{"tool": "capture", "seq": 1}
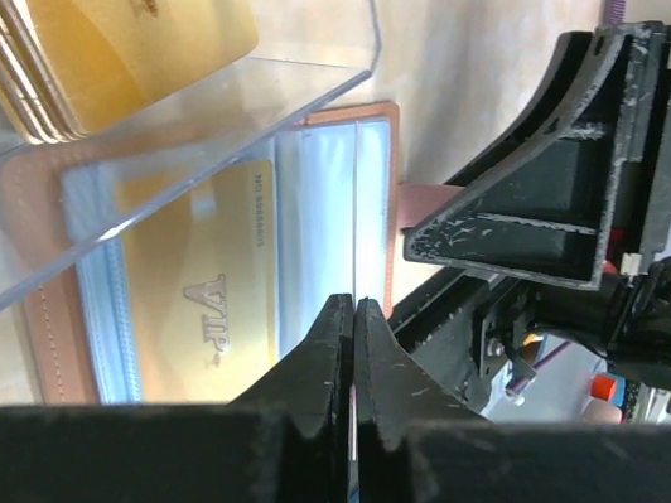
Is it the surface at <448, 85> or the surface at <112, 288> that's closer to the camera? surface at <112, 288>
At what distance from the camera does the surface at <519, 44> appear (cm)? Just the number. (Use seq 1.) 31.5
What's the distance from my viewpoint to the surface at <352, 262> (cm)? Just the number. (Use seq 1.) 23.9
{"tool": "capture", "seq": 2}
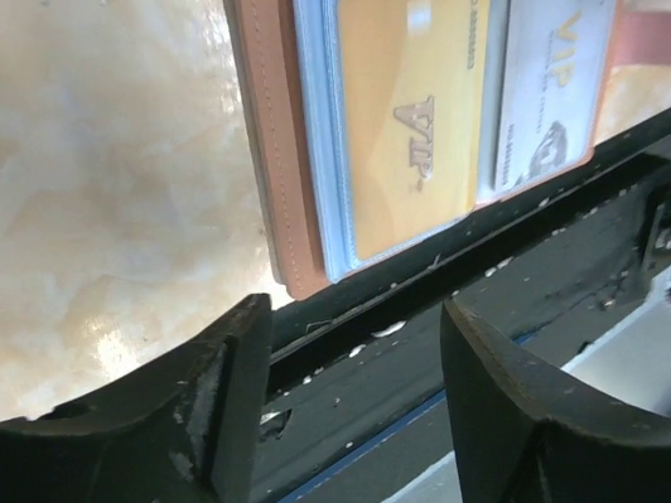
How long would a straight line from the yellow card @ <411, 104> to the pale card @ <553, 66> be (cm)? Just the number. 6.7
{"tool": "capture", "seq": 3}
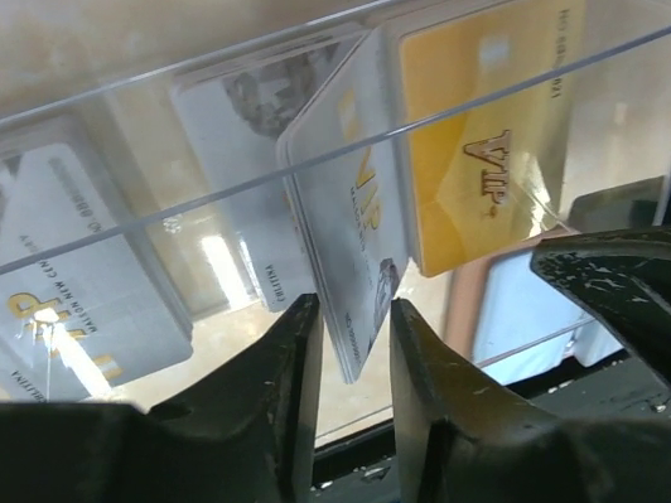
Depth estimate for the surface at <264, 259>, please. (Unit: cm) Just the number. 17.1
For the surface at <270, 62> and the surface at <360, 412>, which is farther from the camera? surface at <360, 412>
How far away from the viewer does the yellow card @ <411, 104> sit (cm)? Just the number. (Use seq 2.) 16.6
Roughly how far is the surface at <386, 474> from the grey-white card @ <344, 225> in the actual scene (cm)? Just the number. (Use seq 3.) 23.9
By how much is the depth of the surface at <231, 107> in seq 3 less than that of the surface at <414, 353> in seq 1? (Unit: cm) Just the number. 17.8
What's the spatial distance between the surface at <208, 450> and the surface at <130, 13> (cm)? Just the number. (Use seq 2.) 9.6
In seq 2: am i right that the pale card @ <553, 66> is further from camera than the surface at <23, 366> yes
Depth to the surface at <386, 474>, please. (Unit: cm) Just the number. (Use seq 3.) 32.8
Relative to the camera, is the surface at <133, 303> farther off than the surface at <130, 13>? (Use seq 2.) yes
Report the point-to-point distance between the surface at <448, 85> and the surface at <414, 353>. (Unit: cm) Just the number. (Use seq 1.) 15.0
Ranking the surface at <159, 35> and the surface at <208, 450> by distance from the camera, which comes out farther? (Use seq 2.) surface at <159, 35>
